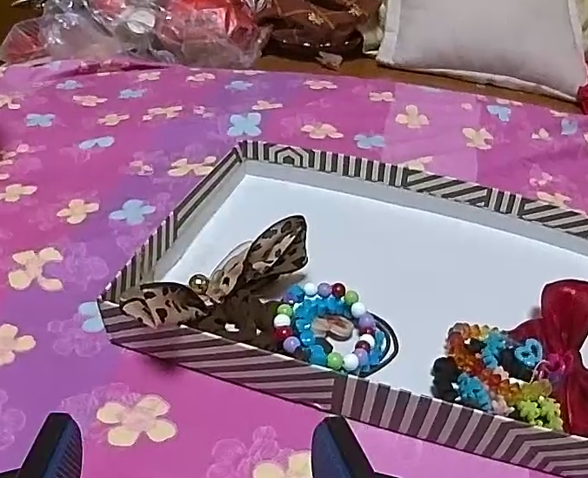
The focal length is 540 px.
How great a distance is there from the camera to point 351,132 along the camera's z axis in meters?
0.59

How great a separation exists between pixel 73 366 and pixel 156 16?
771mm

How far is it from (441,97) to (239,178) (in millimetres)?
353

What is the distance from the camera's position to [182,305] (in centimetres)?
29.3

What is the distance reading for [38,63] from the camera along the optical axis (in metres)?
0.78

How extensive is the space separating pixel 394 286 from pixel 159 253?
0.17 metres

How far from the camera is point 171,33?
2.872ft

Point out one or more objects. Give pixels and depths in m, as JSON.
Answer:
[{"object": "leopard bow", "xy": [228, 277], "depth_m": 0.334}, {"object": "striped tray", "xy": [489, 434], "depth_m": 0.248}]

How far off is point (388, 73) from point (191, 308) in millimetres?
725

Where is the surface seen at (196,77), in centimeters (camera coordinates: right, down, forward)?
(-13.4, -23.5, 74.5)

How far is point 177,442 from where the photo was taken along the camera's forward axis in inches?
10.42

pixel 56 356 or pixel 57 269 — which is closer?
pixel 56 356

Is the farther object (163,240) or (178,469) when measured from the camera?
(163,240)

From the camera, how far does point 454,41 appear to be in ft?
2.93

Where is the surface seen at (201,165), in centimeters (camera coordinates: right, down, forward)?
(-8.9, -7.2, 51.5)

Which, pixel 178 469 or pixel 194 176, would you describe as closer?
pixel 178 469

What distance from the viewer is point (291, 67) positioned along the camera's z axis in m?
0.91

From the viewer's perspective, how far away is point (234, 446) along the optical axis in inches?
10.43
